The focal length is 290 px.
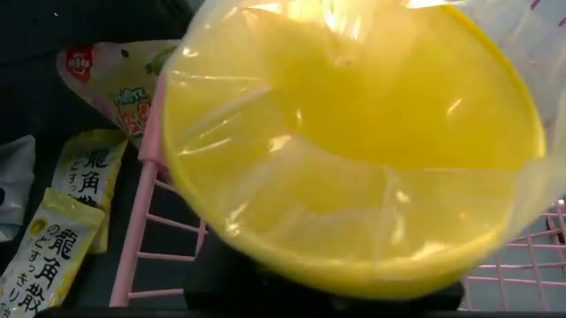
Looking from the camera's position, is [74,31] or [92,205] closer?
[74,31]

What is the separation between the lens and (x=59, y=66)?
11.13 inches

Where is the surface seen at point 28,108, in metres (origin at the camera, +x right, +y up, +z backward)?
(-0.366, 0.075, -0.416)

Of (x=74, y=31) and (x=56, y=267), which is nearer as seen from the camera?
(x=74, y=31)

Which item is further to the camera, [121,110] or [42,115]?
[42,115]

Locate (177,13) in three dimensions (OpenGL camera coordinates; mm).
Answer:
(-90, 125, -246)

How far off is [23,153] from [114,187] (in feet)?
0.676

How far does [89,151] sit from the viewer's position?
17.87 inches

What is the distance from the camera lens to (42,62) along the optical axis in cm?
32.3

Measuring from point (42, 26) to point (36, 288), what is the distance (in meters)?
0.332

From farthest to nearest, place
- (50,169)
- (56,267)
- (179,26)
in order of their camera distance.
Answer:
(50,169)
(56,267)
(179,26)

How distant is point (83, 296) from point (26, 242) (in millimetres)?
124

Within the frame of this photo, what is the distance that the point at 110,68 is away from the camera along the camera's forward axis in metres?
0.263

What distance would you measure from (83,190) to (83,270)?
0.373ft

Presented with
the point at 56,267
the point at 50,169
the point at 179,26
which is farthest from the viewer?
the point at 50,169

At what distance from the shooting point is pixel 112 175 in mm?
428

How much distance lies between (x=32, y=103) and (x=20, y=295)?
10.24 inches

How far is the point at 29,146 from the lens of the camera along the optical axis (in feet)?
1.641

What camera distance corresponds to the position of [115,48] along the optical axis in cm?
26.0

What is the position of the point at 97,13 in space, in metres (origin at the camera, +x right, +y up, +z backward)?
(-0.157, 0.125, -0.245)

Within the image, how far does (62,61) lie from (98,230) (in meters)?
0.236

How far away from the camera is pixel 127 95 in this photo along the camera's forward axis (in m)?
0.272

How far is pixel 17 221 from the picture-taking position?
0.455m
